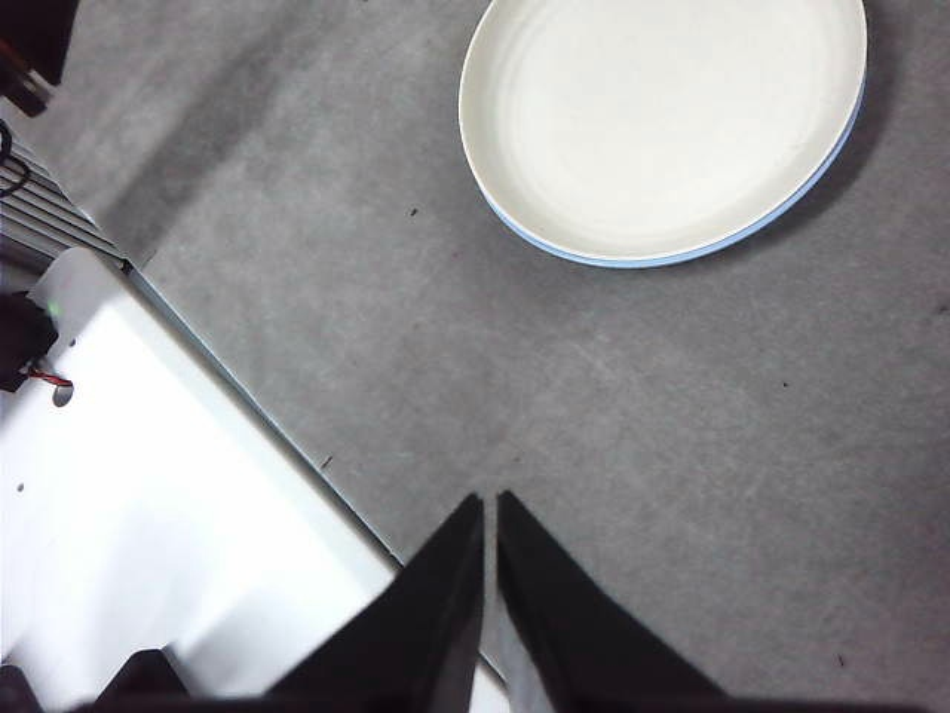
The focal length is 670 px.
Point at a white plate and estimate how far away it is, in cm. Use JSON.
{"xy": [641, 132], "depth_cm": 35.9}
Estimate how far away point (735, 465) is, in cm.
30.1
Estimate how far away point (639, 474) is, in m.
0.316
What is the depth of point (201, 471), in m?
0.404
